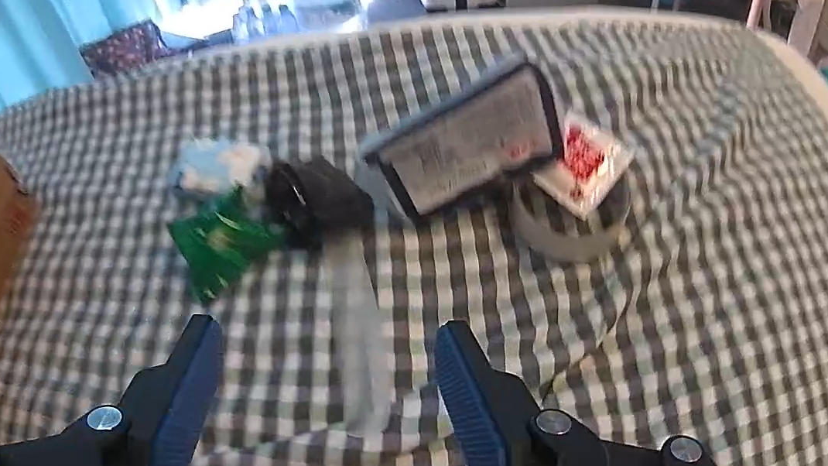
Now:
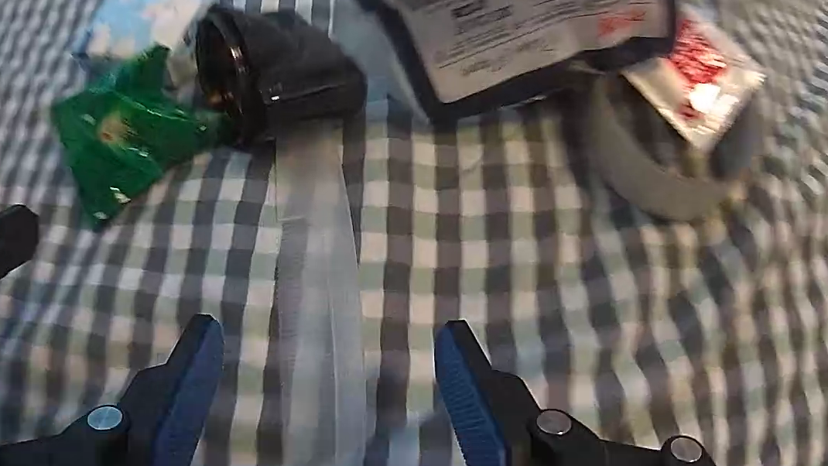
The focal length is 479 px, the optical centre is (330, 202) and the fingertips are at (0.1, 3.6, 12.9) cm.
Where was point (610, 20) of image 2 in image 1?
[516, 149]
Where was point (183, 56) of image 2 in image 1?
[252, 189]
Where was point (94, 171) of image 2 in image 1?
[205, 266]
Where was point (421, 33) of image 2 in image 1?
[404, 174]
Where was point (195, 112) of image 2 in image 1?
[268, 226]
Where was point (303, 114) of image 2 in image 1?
[337, 225]
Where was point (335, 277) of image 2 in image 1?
[364, 317]
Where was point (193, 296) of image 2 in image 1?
[280, 337]
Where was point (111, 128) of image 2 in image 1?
[217, 239]
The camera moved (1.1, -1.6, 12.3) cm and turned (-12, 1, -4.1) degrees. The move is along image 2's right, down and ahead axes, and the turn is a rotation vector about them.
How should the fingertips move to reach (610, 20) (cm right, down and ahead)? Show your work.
In image 1: (516, 149)
Lens distortion: too large to triangulate
Depth ~ 14.5 cm
Right of the camera ~ 10.3 cm
Down from the camera ~ -6.7 cm
Offset = (right, down, depth) - fingertips = (10.3, -6.7, 14.5) - (0.1, 3.6, 12.9) = (10.2, -10.3, 1.6) cm
Between the fingers? no
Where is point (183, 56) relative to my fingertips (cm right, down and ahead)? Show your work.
In image 1: (252, 189)
Lens distortion: too large to triangulate
Depth ~ 21.5 cm
Right of the camera ~ -7.1 cm
Down from the camera ~ -7.0 cm
Offset = (right, down, depth) - fingertips = (-7.1, -7.0, 21.5) - (0.1, 3.6, 12.9) = (-7.2, -10.6, 8.6) cm
Between the fingers? no
